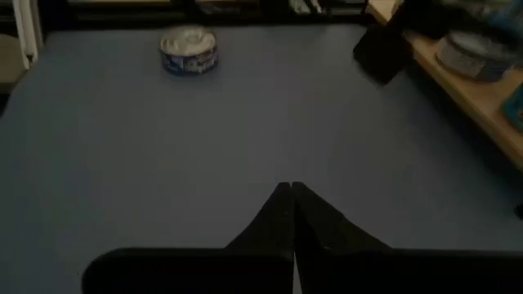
**the blue-labelled tin at column 188, row 43 how wide
Measure in inches.**
~3 in

**Give me the depth of the blue-labelled tin at column 188, row 43. Measure in inches.**
~14 in

